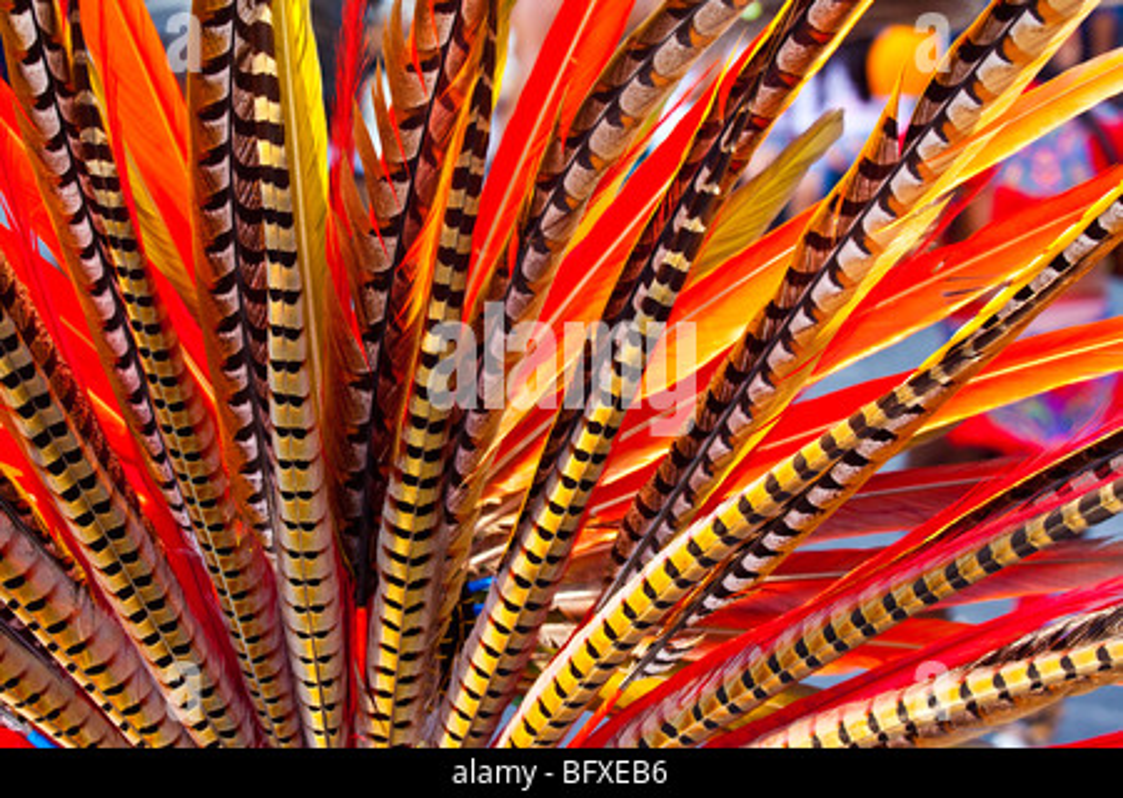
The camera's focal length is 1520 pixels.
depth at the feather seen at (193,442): 90.3 cm.
